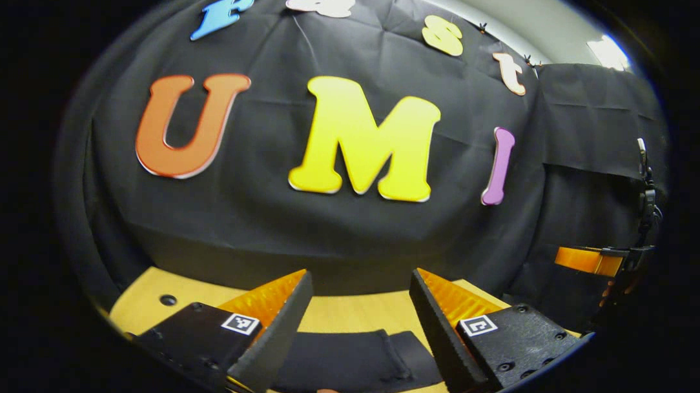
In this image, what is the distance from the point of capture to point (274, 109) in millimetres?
438

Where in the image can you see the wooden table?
[356, 310]

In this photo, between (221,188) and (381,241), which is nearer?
(221,188)

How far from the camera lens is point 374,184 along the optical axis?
0.535 meters

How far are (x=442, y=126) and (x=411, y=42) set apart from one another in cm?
37.0

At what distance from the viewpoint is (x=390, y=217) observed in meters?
0.556

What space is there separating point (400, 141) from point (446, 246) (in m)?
0.391

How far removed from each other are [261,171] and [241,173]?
0.173ft

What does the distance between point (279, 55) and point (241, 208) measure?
1.502 feet

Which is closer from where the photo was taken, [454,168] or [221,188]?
[221,188]

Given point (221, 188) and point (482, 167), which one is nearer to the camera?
point (221, 188)

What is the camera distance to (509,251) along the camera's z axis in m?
0.581

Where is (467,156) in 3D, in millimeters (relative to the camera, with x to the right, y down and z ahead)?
(348, -136, 536)

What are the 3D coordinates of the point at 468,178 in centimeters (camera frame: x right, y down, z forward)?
(35.0, -6.0, 54.0)

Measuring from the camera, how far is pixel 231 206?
0.450 metres

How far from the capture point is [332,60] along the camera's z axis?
17.54 inches

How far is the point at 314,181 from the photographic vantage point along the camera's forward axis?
0.494m

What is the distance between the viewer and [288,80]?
1.411 feet

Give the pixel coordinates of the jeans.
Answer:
(350, 361)
